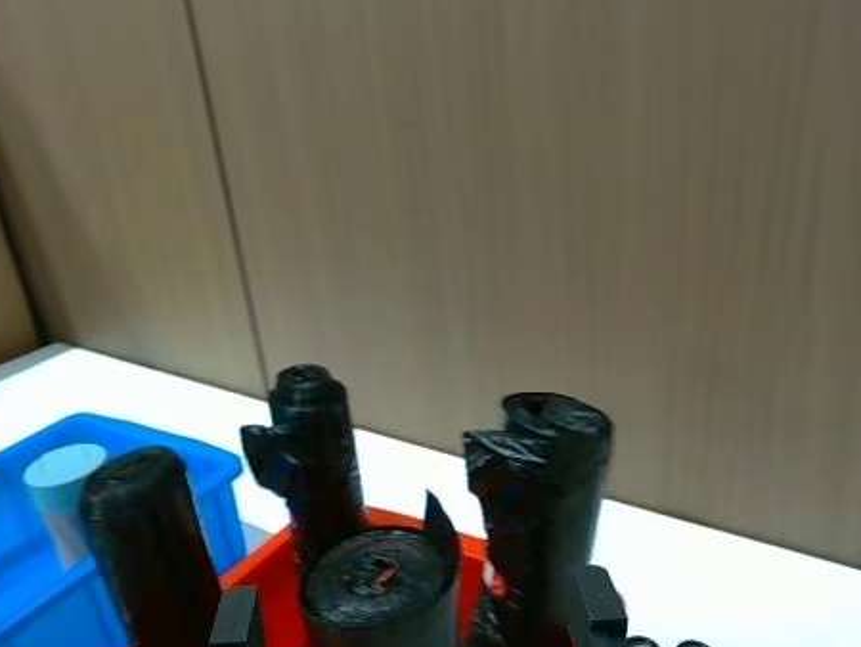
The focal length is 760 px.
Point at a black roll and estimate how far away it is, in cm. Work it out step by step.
Position in the image: (377, 600)
Edge pixels: (308, 638), (456, 620)
Span in the image = √((456 − 308)² + (638 − 620)²) = 149 px
Real span ≈ 4.2 cm
Distance = focal length × real span / span in the image = 760 × 4.2 / 149 = 21.4 cm
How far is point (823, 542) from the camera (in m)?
0.44
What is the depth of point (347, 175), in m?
0.55
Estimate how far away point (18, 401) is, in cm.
78.7
